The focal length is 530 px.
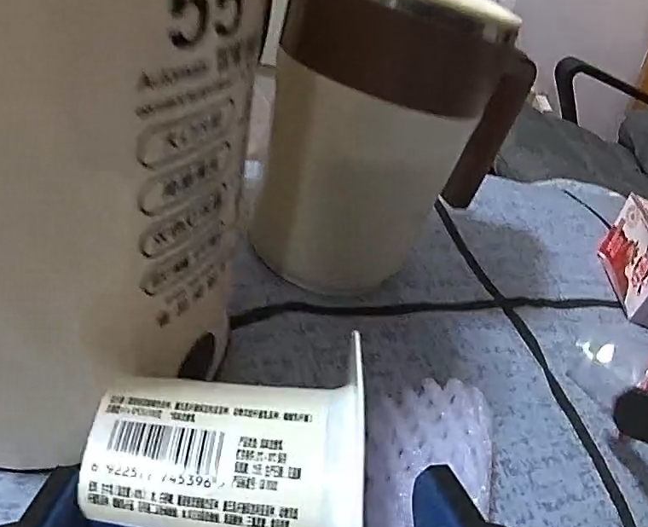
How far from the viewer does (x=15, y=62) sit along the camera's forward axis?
7.3cm

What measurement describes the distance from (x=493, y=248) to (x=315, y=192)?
5.30 inches

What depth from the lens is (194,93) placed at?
102 mm

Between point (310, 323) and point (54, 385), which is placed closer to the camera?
point (54, 385)

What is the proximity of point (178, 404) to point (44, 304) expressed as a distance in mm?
38

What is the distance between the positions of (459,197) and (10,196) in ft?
0.744

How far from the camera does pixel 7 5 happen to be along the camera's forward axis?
6.7cm

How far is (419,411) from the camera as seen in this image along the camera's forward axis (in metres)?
0.155

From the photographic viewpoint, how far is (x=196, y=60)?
0.322 ft

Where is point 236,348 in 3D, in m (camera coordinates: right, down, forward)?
(-0.032, 0.031, 0.190)

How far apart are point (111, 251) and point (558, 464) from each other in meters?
0.173

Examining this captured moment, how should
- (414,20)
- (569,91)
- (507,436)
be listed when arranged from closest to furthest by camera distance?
(414,20) < (507,436) < (569,91)

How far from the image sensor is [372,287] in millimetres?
232

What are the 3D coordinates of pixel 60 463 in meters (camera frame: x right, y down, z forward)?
(-0.077, 0.058, 0.132)

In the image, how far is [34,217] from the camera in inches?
3.60

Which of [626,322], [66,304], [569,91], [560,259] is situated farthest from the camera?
[569,91]

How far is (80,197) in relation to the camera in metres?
0.094

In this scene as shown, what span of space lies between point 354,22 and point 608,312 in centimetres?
21.6

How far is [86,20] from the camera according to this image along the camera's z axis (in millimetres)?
76

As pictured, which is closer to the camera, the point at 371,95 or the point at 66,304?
the point at 66,304

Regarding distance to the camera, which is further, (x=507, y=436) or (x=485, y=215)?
(x=485, y=215)

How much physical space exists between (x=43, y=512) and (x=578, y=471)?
0.606ft

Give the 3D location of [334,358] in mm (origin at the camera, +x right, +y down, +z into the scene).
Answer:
(4, 36, 196)
